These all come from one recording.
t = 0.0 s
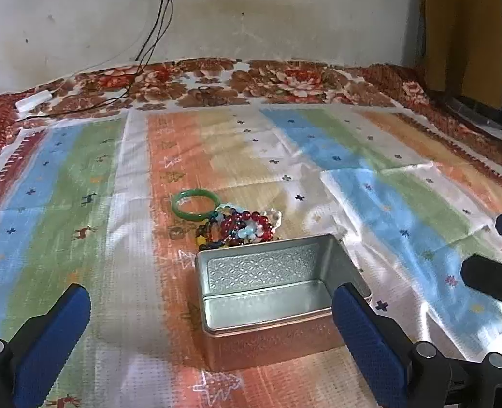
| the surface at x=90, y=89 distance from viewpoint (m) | 0.902 |
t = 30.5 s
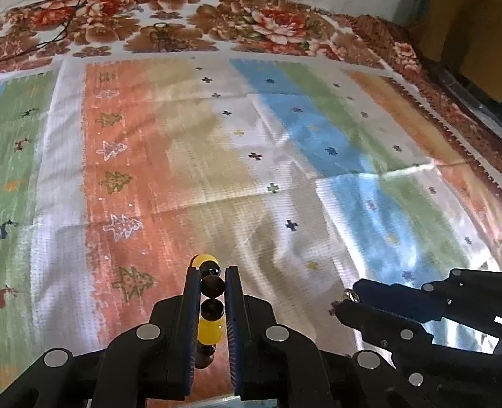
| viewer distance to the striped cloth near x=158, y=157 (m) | 0.379 |
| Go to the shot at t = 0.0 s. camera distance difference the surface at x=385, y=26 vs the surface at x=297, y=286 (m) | 0.817 |
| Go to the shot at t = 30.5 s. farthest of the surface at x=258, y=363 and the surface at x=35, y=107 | surface at x=35, y=107 |
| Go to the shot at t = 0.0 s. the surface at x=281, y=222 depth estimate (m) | 0.423 |
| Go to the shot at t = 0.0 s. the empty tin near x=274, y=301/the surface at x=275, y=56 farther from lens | surface at x=275, y=56 |
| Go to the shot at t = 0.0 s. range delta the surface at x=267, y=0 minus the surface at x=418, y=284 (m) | 0.655 |
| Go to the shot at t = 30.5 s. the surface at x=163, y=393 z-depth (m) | 0.061 |
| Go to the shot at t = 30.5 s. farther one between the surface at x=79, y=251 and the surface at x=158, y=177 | surface at x=158, y=177 |
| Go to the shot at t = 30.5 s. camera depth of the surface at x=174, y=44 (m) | 0.630 |
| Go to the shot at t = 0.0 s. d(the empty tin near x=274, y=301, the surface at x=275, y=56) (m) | 1.094 |
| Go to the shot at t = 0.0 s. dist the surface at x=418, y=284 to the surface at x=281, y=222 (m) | 0.212 |
